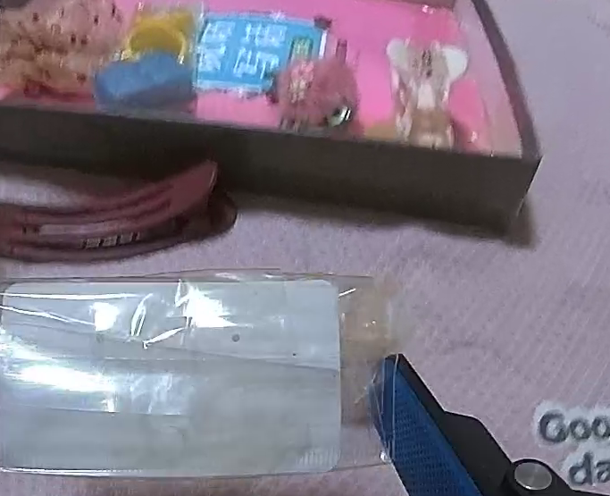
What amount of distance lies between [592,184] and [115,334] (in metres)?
0.244

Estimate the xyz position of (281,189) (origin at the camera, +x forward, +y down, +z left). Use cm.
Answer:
(23.0, -2.4, 1.0)

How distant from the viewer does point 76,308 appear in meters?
0.108

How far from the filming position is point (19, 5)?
11.91 inches

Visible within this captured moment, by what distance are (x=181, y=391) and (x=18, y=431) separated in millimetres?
35

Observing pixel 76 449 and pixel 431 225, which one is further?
pixel 431 225

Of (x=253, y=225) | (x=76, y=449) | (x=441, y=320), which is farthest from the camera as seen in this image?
(x=253, y=225)

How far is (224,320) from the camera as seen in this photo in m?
0.113

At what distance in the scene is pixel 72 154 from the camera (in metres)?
0.227

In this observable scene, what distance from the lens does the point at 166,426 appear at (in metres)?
0.104

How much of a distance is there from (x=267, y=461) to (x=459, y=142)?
203mm

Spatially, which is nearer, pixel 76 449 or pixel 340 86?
pixel 76 449

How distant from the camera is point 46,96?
259mm

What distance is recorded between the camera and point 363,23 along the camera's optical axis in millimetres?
343

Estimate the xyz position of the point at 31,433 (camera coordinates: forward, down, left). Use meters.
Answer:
(0.097, 0.039, 0.054)

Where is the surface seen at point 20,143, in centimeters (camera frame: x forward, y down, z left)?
(22.6, -4.8, 13.0)

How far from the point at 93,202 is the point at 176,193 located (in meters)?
0.039

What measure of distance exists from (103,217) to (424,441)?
0.165 metres

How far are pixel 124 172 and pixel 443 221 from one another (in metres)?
0.141

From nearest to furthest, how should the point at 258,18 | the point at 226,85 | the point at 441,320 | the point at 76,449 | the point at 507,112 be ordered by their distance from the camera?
1. the point at 76,449
2. the point at 441,320
3. the point at 507,112
4. the point at 226,85
5. the point at 258,18

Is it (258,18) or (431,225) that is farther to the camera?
(258,18)

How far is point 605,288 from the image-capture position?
21.4 centimetres

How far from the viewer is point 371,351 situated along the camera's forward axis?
11.7 cm
